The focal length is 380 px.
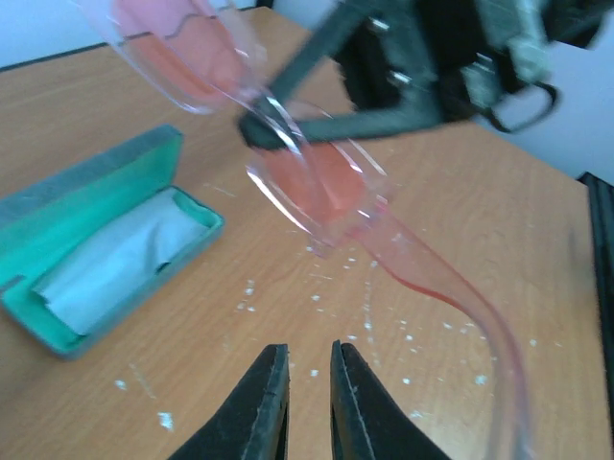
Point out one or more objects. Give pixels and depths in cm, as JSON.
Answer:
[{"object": "grey-blue case", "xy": [58, 316], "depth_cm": 25.1}, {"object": "light-blue cloth", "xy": [125, 254], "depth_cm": 29.7}, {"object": "table", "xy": [374, 316], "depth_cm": 34.0}]

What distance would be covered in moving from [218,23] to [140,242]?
216mm

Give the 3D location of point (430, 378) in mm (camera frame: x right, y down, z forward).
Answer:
(107, 124, 315)

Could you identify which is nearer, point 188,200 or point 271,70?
point 188,200

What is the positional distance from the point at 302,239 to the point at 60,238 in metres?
0.204

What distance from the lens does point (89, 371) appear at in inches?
9.57

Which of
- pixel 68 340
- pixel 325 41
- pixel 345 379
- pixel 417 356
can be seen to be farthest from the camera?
pixel 417 356

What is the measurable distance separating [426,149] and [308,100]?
0.194 meters

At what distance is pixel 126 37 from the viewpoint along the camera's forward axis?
137 mm

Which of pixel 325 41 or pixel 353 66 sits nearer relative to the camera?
pixel 325 41

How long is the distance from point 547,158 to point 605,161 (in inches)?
3.56

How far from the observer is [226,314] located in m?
0.299

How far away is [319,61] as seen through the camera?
146 mm

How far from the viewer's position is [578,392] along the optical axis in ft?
1.158

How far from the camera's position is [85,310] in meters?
0.261

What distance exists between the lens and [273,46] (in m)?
0.655

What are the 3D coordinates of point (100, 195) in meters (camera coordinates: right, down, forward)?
(-0.146, -0.026, 0.268)

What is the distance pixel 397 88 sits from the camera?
150mm
